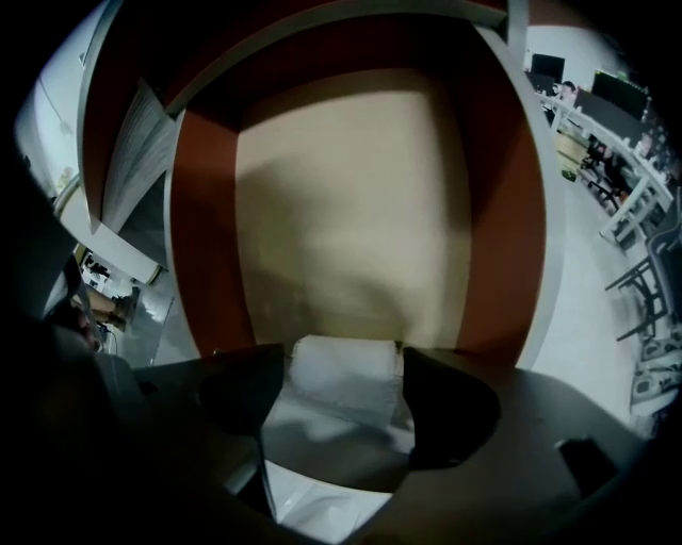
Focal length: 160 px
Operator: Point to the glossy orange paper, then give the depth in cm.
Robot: I can't find the glossy orange paper in this picture.
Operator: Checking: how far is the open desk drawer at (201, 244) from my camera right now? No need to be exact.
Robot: Somewhere near 9 centimeters.
